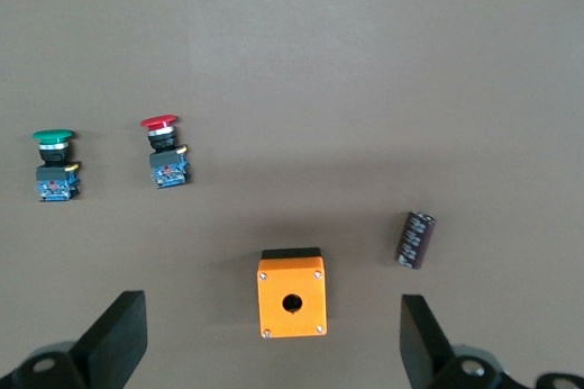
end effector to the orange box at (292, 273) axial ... 29.2 cm
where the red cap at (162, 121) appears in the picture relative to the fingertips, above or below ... above
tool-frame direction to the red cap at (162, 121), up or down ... up
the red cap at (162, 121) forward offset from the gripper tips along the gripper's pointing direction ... 31.8 cm
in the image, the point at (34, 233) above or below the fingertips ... above
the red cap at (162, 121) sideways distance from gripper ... left: 14.3 cm
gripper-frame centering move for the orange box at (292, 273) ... left: 0.1 cm; down: 11.1 cm
